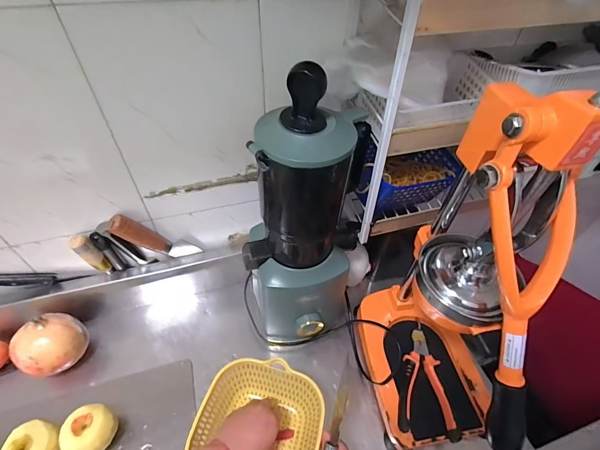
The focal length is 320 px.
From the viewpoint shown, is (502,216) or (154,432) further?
(154,432)

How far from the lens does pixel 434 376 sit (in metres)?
0.518

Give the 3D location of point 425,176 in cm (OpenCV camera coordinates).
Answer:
(19.9, -7.7, 50.9)

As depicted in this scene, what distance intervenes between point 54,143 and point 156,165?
12.0cm

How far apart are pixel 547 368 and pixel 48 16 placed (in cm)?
130.2

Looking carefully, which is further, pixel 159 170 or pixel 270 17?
pixel 159 170

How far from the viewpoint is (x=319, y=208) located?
15.73 inches

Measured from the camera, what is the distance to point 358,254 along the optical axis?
63.0cm

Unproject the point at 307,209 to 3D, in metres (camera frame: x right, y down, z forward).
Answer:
(0.010, -0.019, 0.400)

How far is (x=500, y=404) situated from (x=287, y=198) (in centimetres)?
33.8

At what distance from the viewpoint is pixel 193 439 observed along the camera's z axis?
0.438 metres

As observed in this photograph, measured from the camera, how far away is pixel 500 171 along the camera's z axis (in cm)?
28.3

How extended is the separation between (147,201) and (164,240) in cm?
8.0

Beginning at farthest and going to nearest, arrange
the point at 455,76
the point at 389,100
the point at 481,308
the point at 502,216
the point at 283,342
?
the point at 283,342, the point at 455,76, the point at 481,308, the point at 389,100, the point at 502,216

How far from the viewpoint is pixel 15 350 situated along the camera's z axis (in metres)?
0.482

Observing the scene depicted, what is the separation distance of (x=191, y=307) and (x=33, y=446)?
0.282 metres

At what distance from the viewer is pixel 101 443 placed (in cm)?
44.4

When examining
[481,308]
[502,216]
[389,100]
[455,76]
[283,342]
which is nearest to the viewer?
[502,216]

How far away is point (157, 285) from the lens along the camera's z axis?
0.644 meters

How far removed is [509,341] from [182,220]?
19.54 inches

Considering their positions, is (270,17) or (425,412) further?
(425,412)

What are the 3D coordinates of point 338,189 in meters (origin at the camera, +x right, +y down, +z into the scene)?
(0.046, -0.043, 0.383)

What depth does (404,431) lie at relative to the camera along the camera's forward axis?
466 mm
